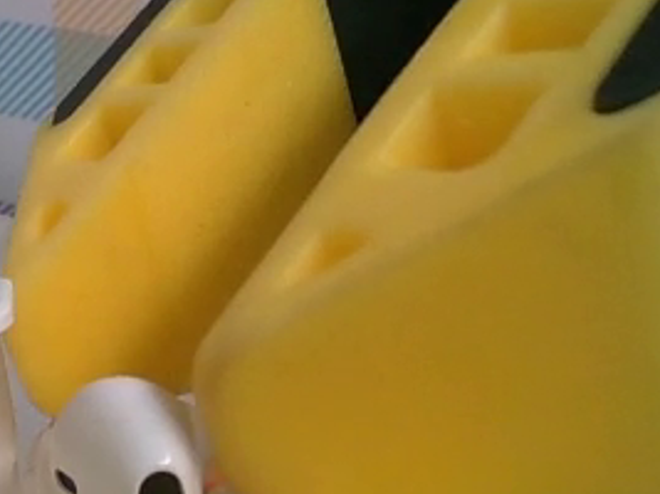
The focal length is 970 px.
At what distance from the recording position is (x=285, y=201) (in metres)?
0.118

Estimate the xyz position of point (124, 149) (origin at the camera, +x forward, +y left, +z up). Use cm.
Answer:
(10.2, 2.2, 1.0)

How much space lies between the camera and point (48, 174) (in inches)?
4.23

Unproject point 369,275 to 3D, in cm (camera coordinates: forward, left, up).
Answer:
(6.8, -0.2, -0.2)

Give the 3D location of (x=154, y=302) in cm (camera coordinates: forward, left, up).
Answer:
(10.3, 1.9, -0.6)

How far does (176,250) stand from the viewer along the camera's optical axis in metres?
0.105

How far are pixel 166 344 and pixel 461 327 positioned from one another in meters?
0.045

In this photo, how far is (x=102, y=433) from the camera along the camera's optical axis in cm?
7.1

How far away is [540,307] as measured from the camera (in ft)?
0.224

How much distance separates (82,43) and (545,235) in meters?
0.806

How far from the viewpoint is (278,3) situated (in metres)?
0.115

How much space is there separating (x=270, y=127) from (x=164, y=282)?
0.078 ft

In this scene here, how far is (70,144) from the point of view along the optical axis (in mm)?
110

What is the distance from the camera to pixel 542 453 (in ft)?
0.239

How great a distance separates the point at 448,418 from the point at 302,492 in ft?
0.040

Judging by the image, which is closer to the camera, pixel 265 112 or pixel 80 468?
pixel 80 468

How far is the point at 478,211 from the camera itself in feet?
0.217

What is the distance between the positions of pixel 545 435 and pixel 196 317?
4.7 centimetres

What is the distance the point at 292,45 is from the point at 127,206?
31 mm
